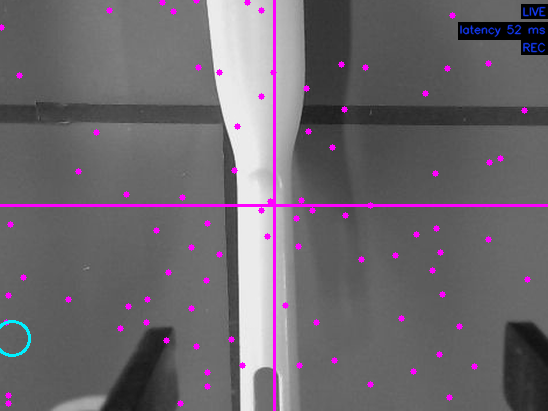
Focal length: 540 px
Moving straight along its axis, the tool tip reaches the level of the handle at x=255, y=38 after 6.1 centimeters.
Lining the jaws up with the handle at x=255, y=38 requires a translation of 2.9 centimeters left and 9.4 centimeters up.
